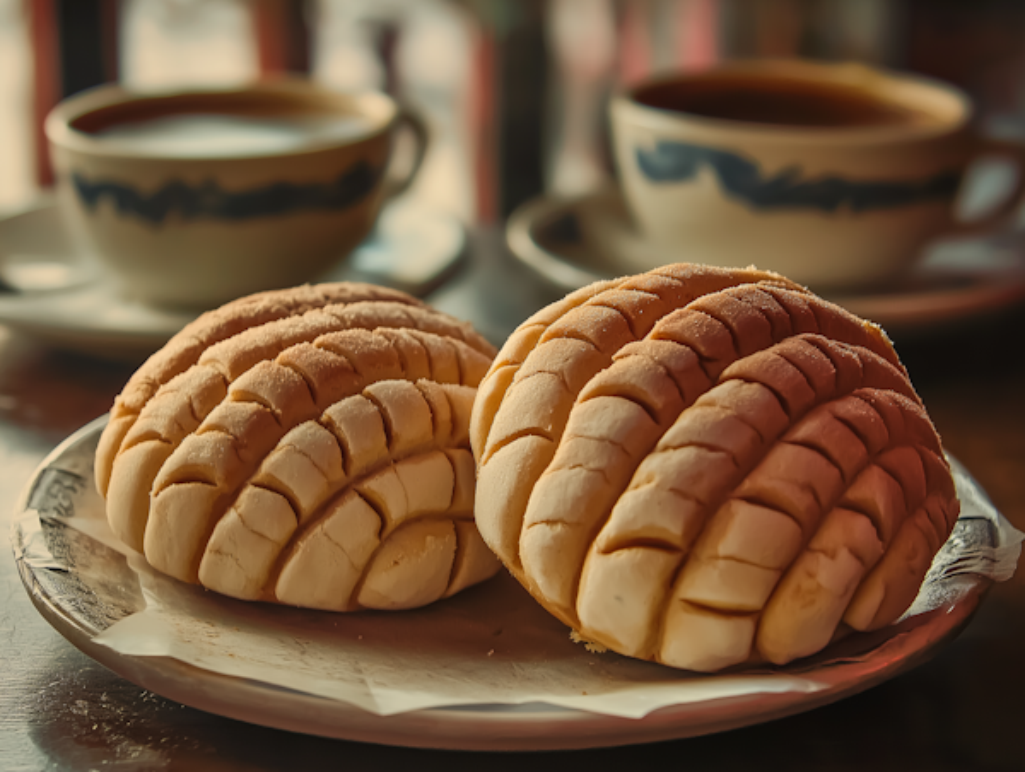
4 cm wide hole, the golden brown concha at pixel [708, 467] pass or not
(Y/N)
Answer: N
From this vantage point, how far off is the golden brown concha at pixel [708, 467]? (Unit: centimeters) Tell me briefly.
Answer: Maybe 34.1 cm.
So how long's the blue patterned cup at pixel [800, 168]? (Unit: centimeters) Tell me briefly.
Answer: 13.8 cm, roughly.
